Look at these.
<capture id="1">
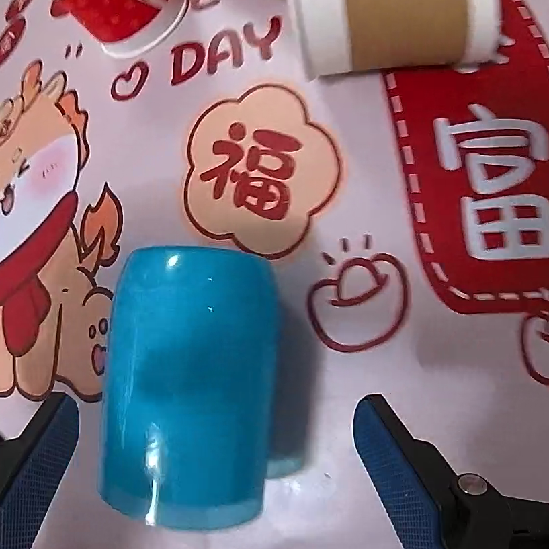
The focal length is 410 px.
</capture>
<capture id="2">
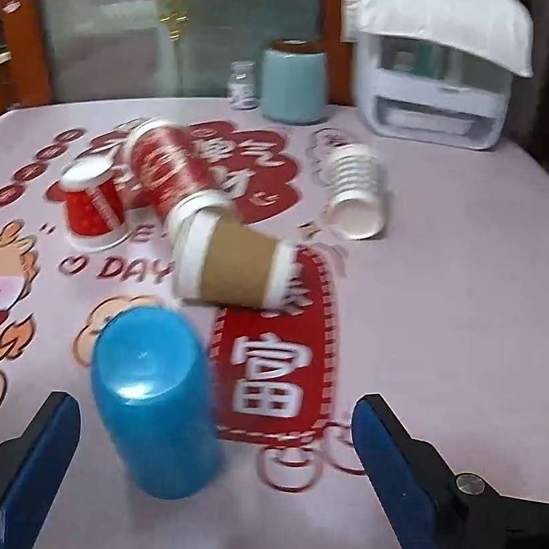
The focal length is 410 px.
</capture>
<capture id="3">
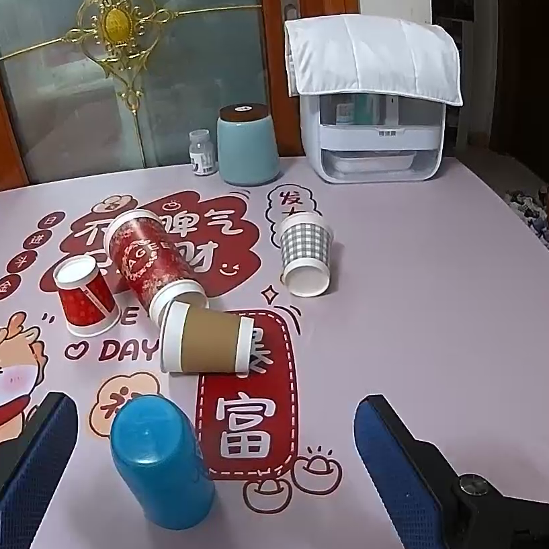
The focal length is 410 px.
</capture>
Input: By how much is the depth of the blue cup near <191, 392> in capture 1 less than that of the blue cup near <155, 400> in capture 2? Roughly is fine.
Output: 1 inch
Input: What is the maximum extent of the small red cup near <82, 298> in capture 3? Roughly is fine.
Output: 4 inches
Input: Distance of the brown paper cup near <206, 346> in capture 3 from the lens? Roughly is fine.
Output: 15 inches
